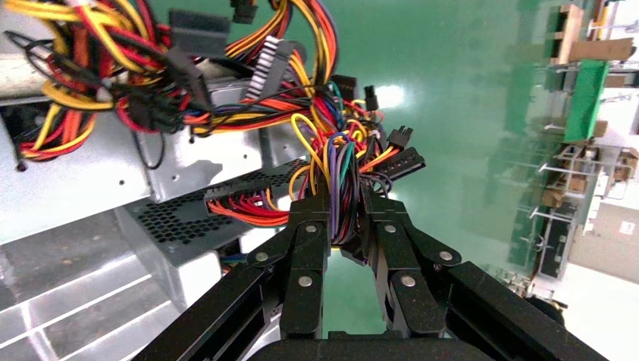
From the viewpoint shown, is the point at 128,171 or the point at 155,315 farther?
the point at 155,315

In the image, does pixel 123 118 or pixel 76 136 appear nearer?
pixel 123 118

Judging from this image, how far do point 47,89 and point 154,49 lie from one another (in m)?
0.046

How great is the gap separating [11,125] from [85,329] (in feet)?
0.850

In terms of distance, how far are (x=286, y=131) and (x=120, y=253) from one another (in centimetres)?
22.3

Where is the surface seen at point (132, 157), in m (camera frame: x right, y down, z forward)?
(-0.108, -0.013, 0.191)

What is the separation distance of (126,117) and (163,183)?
82 mm

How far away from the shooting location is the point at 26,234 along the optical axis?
16.3 cm

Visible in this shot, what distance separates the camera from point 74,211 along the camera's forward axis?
176 mm

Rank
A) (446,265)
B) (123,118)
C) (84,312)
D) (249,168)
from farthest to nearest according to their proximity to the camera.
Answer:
(84,312) > (249,168) > (123,118) > (446,265)

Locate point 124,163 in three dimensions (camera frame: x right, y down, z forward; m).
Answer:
(-0.111, -0.009, 0.189)

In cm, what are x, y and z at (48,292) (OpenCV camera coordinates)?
(-24.7, 10.2, 29.9)

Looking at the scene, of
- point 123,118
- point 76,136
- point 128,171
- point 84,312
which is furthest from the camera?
point 84,312

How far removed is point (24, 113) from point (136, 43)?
89mm

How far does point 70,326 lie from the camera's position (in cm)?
31.7

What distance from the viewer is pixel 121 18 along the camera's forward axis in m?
0.118

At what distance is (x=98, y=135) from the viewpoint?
6.93 inches

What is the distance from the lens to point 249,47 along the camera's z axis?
0.261 m

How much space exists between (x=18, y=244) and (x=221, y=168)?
0.668 ft

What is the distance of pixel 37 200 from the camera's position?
0.163 metres

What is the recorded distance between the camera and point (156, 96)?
123mm

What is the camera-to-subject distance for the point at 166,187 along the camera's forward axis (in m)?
0.202
